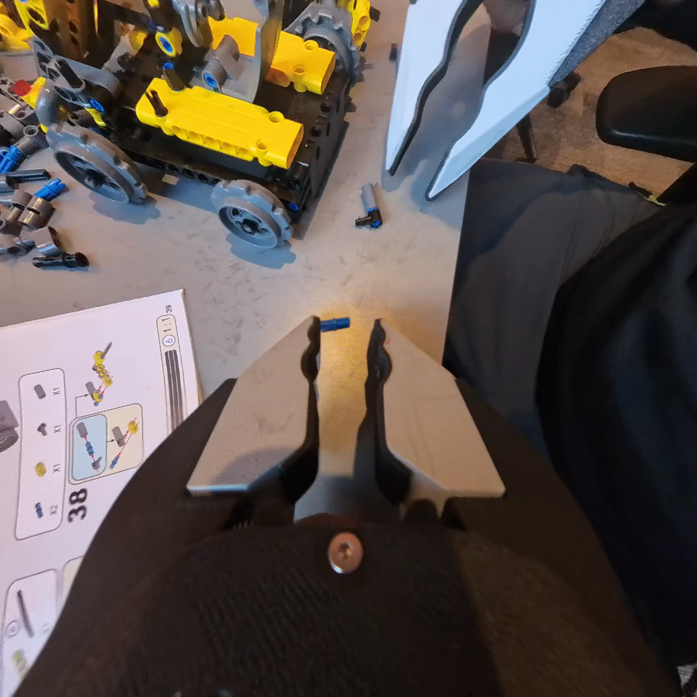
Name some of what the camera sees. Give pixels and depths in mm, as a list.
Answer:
- instruction booklet (94,377): 141 mm
- yellow-and-black brick vehicle (226,124): 133 mm
- small blue pin (335,324): 155 mm

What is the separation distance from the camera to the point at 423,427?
0.255 feet

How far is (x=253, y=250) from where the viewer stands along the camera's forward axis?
164 millimetres

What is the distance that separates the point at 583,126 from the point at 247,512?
159.7 centimetres

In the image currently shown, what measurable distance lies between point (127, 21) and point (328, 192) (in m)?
0.128

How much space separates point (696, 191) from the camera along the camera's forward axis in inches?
12.03

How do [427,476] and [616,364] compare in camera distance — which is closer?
[427,476]

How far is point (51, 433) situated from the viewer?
13.3 cm

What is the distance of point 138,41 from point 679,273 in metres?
0.338

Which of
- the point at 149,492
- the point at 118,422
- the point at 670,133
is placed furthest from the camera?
the point at 670,133

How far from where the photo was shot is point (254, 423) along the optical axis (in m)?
0.079

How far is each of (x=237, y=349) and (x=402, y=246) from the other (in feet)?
0.358

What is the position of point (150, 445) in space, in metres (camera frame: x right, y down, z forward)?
(-0.090, 0.044, 0.133)

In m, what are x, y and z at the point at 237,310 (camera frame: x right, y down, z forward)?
(-0.059, -0.020, 0.156)

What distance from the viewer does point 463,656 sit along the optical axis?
40 mm

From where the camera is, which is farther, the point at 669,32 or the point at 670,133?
the point at 670,133

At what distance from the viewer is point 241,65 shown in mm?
140

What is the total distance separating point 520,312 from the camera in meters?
0.275
